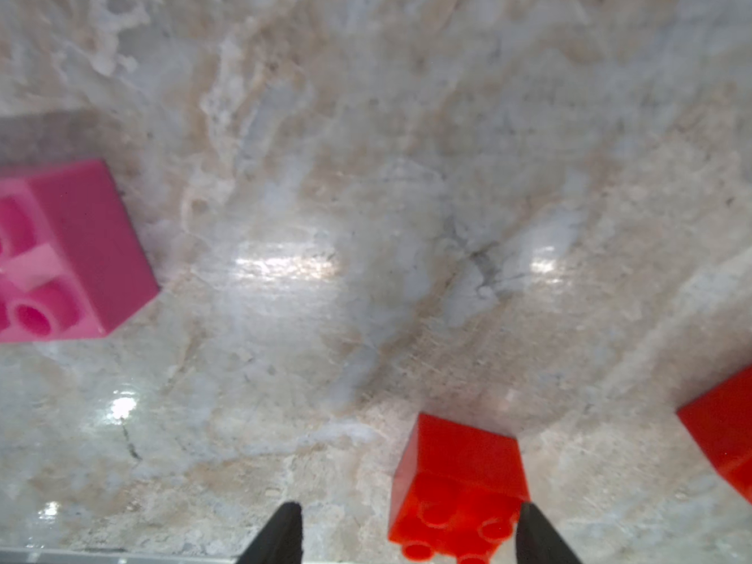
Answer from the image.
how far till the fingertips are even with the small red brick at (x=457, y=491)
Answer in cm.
0.5 cm along the approach axis.
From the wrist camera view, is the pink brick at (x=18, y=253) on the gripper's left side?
Yes
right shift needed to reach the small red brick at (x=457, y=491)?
Yes
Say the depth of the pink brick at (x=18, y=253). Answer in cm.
Maybe 7.0 cm.
